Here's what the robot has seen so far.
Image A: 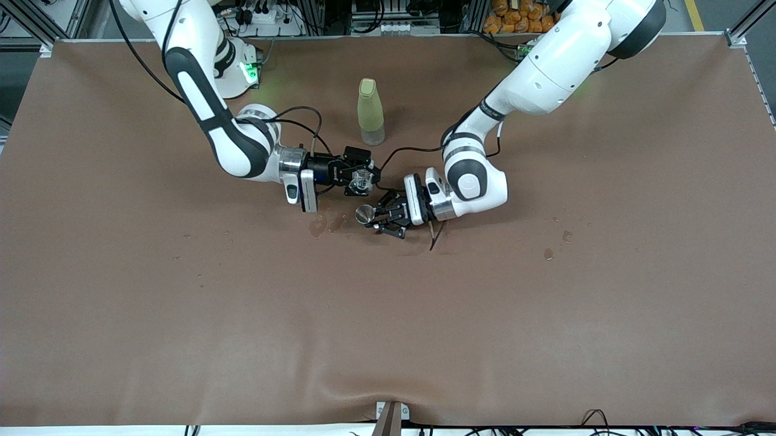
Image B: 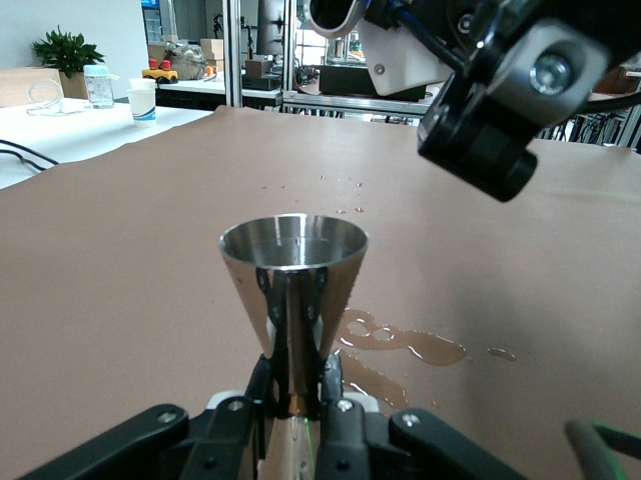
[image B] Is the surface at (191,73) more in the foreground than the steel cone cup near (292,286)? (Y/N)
N
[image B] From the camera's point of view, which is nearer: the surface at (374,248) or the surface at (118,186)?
surface at (374,248)
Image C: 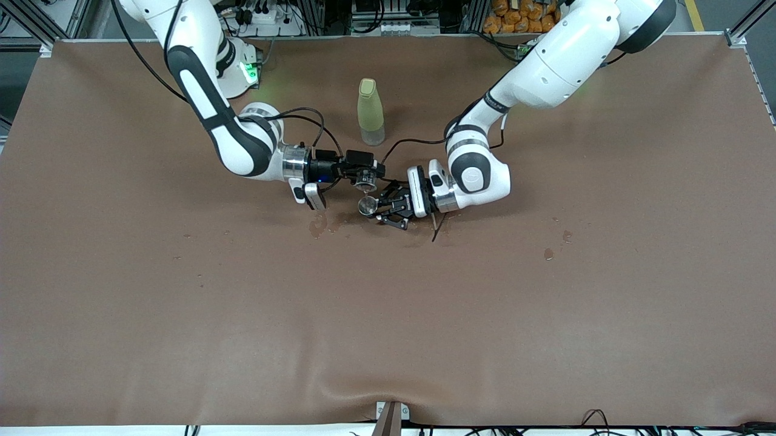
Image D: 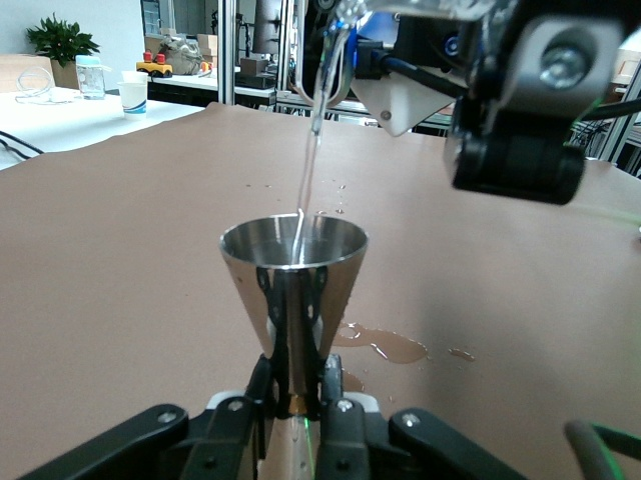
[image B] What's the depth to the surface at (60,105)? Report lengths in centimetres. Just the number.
116
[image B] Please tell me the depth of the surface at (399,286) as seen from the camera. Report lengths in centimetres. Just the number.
38
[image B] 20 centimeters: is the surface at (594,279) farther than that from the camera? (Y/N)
Y
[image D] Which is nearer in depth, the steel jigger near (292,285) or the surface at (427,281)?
steel jigger near (292,285)
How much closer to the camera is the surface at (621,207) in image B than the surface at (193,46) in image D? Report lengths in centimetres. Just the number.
153
